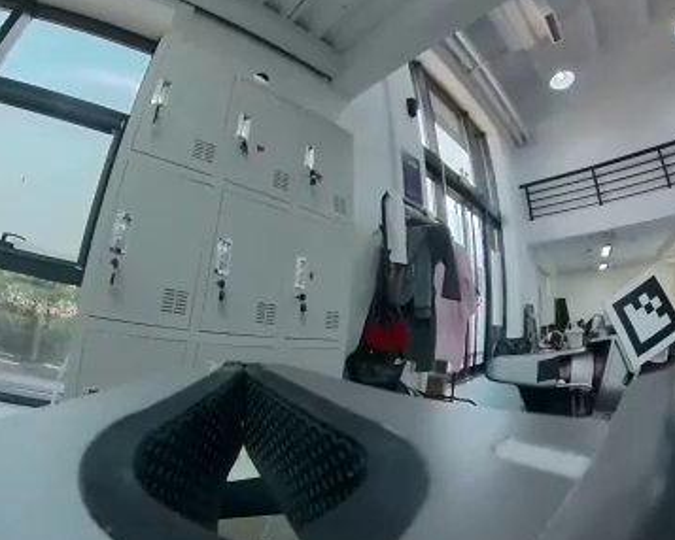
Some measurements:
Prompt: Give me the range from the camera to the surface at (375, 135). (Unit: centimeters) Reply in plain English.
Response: From the viewpoint of this photo, the surface at (375, 135) is 220.8cm away.

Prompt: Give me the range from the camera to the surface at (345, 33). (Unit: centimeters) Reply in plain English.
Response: From the viewpoint of this photo, the surface at (345, 33) is 167.4cm away.

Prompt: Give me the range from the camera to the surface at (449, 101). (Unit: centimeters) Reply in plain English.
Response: From the viewpoint of this photo, the surface at (449, 101) is 501.6cm away.

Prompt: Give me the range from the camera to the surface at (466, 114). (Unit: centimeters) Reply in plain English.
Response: From the viewpoint of this photo, the surface at (466, 114) is 542.6cm away.

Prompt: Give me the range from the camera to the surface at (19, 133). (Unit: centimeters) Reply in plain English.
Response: From the viewpoint of this photo, the surface at (19, 133) is 69.4cm away.

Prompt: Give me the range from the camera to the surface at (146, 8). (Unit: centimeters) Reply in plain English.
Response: From the viewpoint of this photo, the surface at (146, 8) is 94.3cm away.

